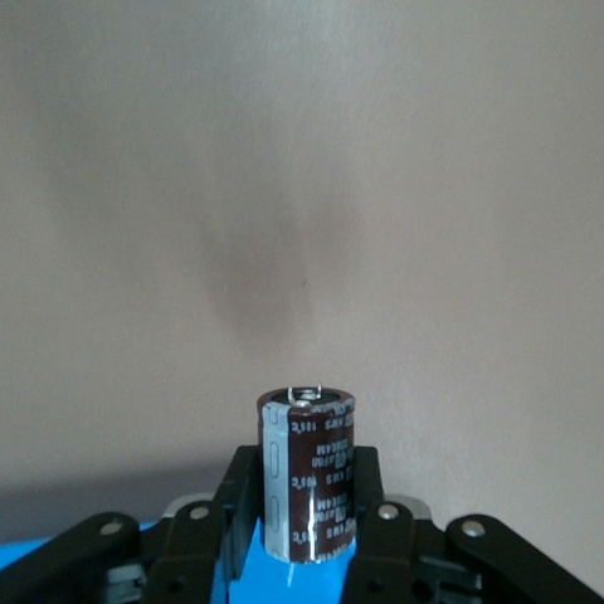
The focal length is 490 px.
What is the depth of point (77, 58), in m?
0.224
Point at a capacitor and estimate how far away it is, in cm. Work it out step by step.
Pixel: (305, 422)
Edge pixels: (306, 388), (306, 561)
Size in the image = 561 - 388 = 173 px
Actual size ~ 5.0 cm
Distance = focal length * actual size / size in the image = 490 * 5.0 / 173 = 14.2 cm
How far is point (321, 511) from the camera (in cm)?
13.8
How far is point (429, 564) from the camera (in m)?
0.107
